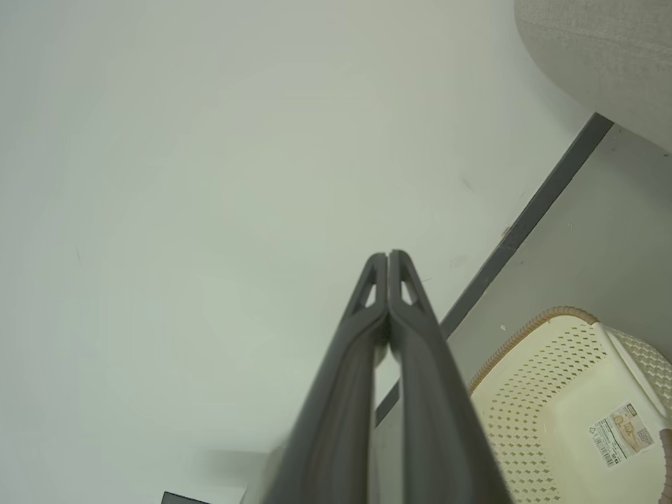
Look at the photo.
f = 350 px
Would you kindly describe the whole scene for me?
A closed gray gripper points into view over a plain, pale surface with a dark strip running diagonally along its edge. At the lower right is a cream plastic basket with small holes, a tan rim and a label inside. A rounded, light gray fabric-like object is partly visible at the upper right.
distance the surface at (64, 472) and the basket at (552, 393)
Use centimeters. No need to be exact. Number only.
174
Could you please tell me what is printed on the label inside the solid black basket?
The basket is cream, not black.
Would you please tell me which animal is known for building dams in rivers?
The beaver.
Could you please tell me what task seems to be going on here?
The gripper is hovering with its fingers closed and nothing visibly held, so the exact task isn't clear.
